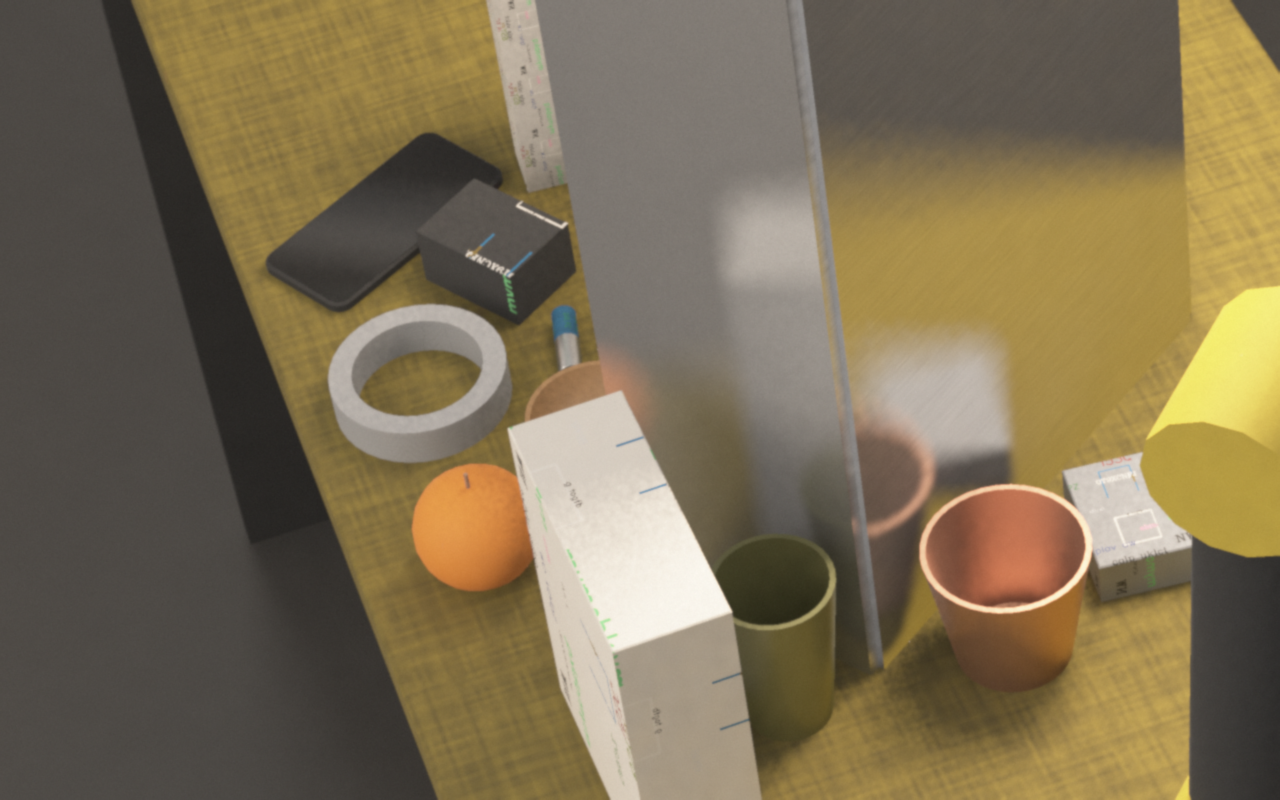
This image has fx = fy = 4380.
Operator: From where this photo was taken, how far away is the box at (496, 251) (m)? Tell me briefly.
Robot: I'd say 2.53 metres.
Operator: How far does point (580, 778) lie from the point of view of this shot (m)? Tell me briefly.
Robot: Roughly 2.30 metres from the viewpoint.
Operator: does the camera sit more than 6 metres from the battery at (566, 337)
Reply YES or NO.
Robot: NO
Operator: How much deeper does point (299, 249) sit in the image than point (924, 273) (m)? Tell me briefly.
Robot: Close to 0.41 metres.
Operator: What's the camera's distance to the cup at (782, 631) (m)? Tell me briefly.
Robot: Roughly 2.23 metres.
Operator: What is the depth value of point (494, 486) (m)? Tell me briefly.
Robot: That's 2.37 metres.
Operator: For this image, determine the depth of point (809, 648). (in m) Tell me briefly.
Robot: About 2.25 metres.
